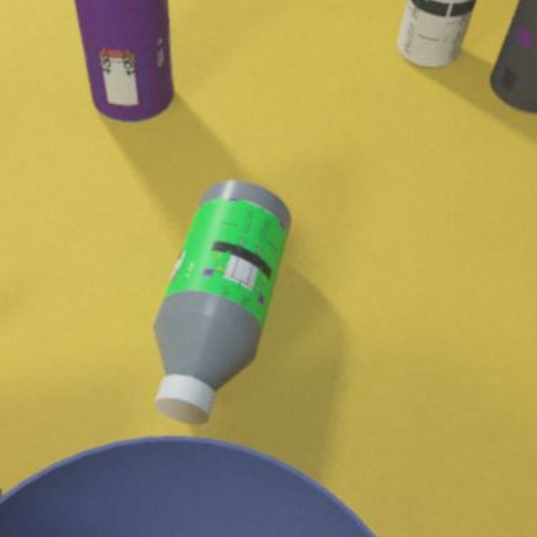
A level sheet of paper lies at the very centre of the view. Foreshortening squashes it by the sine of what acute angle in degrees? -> 55
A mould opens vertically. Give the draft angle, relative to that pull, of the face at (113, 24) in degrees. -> 0
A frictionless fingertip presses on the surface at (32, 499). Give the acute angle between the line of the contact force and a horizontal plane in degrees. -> 11
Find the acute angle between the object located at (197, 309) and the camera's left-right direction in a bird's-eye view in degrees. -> 77
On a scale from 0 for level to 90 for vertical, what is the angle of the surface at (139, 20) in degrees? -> 90
